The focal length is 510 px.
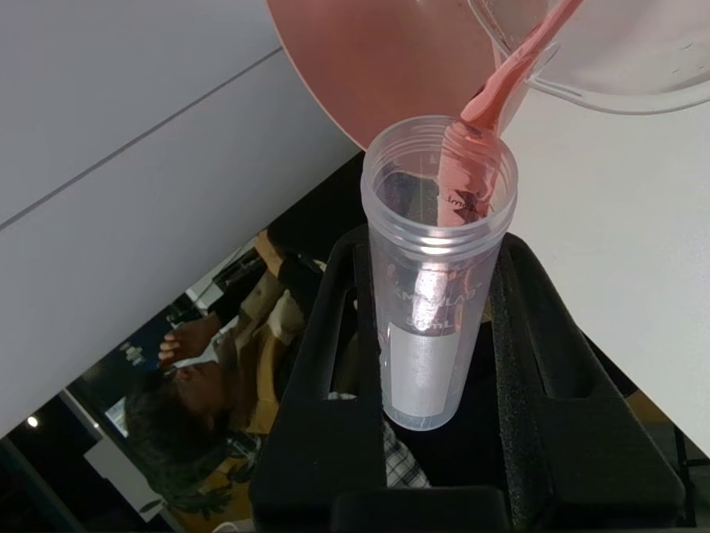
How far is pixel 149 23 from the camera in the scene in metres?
0.31

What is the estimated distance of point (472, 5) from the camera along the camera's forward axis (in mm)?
248

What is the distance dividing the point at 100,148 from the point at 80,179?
1.14 inches

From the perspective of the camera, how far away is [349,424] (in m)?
0.08

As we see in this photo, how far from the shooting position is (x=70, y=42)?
287mm

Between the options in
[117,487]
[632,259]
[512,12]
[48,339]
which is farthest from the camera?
[117,487]

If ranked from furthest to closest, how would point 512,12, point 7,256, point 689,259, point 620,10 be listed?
point 7,256 → point 689,259 → point 512,12 → point 620,10

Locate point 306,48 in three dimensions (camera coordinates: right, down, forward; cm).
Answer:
(-2.6, -11.8, 27.5)

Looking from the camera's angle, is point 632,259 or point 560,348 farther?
point 632,259

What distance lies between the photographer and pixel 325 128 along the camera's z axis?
0.62 m

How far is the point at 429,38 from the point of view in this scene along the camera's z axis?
0.28 meters

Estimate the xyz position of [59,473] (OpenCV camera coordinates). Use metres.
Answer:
(-1.765, 1.241, 3.146)

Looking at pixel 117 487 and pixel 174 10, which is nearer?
pixel 174 10

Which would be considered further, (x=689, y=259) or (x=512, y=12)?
(x=689, y=259)

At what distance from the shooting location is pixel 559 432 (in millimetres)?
71

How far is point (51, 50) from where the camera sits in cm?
28.2

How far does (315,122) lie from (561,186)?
0.36 meters

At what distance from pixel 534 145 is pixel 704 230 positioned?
0.338ft

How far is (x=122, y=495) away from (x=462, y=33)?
12.034 feet

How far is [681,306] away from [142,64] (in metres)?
0.37

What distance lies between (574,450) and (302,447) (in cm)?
3.8

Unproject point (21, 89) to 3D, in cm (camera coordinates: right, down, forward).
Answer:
(-18.3, -9.7, 28.7)

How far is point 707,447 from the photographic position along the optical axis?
0.36 meters
